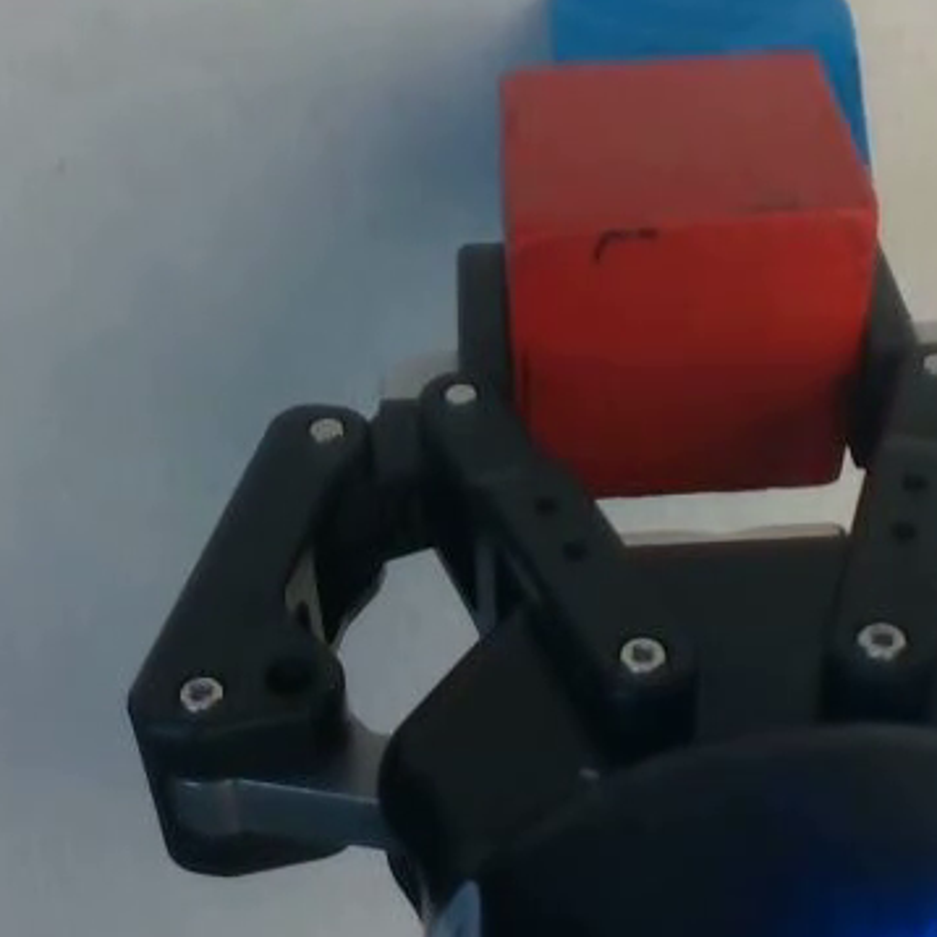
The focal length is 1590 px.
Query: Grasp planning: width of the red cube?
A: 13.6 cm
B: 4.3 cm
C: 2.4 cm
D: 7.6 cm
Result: B
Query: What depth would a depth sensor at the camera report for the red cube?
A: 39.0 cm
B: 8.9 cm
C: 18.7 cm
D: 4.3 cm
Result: C
